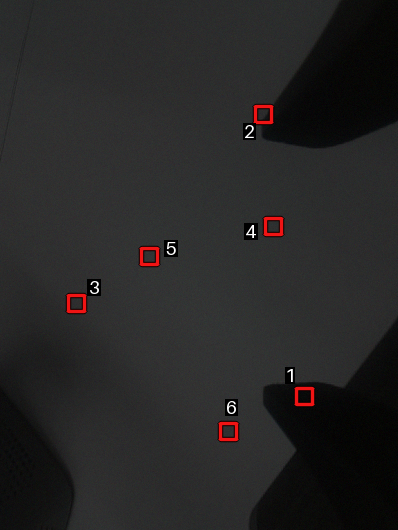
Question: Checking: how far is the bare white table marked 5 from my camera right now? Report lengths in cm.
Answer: 46.0

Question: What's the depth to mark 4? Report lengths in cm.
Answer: 37.3

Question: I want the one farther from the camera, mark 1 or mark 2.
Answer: mark 2

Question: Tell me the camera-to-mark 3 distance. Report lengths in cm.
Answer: 53.5

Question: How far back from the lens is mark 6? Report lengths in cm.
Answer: 42.7

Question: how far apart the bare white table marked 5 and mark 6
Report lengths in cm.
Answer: 20.1

